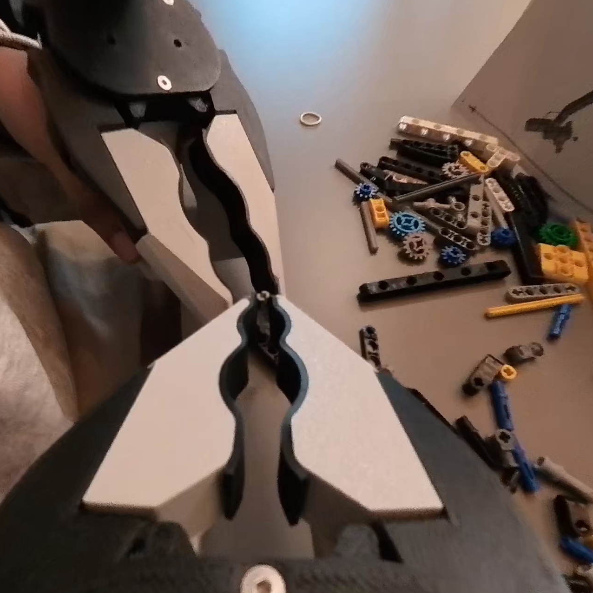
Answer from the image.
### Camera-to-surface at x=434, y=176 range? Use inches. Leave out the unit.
10

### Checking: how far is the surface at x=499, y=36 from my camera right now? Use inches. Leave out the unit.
16

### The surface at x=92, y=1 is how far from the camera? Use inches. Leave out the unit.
6

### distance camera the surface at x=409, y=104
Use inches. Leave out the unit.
13

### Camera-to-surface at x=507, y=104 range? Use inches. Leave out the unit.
12

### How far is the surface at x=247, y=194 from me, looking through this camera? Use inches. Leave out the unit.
7

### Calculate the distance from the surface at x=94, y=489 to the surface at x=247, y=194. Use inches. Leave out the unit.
6

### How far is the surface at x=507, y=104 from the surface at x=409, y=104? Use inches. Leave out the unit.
3

